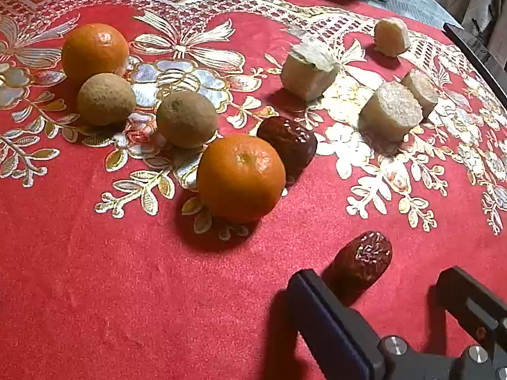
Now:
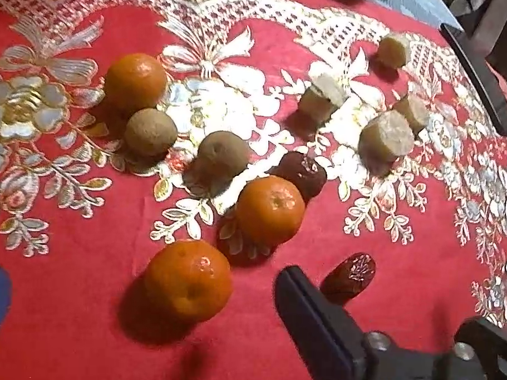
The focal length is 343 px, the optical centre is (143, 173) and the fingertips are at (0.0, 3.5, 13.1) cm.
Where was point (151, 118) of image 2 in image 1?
[102, 79]
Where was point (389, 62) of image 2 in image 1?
[388, 50]
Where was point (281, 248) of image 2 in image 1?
[263, 227]
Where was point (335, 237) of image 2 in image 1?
[336, 218]
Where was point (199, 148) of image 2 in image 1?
[158, 112]
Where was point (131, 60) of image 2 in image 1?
[90, 30]
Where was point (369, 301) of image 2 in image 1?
[390, 292]
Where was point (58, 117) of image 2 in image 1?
[17, 95]
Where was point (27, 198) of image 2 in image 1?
out of view
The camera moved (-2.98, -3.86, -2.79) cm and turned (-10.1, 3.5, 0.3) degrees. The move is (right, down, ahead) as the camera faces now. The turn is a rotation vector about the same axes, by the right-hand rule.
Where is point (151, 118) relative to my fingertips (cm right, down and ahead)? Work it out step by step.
Same point in image 1: (102, 79)
Lens distortion: small
Corrected for the turn = (102, 79) rotated by (10.1, -3.5, -0.3) degrees = (76, 9)
Parallax in y = 9 - 118 = -109 px
Pixels from centre = 9 - 173 = -164 px
Depth = (focal length · move down - pixels from centre · move ahead) / parallax = (343 · (-3.86) - (-164) · (-2.79)) / (-109) = (-1323.98 - 457.56) / (-109) = -1781.54 / (-109) = 16.3 cm
Right of the camera = (x - centre x) · depth / focal length = (151 - 143) · 16.3 / 343 = 0.4 cm
Down from the camera = (y - centre y) · depth / focal length = (118 - 173) · 16.3 / 343 = -2.6 cm
Offset = (right, down, depth) - fingertips = (0.4, -2.6, 16.3) - (0.0, 3.5, 13.1) = (0.4, -6.1, 3.2) cm
Between the fingers? no
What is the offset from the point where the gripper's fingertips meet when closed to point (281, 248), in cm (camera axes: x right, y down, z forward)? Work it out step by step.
Same point in image 1: (263, 227)
Lens distortion: large, but it has little effect on this depth
Corrected for the turn = (263, 227) rotated by (10.1, -3.5, -0.3) degrees = (239, 165)
Parallax in y = 165 - 248 = -83 px
Pixels from centre = 165 - 173 = -8 px
Depth = (focal length · move down - pixels from centre · move ahead) / parallax = (343 · (-3.86) - (-8) · (-2.79)) / (-83) = (-1323.98 - 22.32) / (-83) = -1346.3 / (-83) = 16.2 cm
Right of the camera ≈ 7.1 cm
Down from the camera ≈ 3.8 cm
Offset = (right, down, depth) - fingertips = (7.1, 3.8, 16.2) - (0.0, 3.5, 13.1) = (7.1, 0.3, 3.1) cm
Between the fingers? no
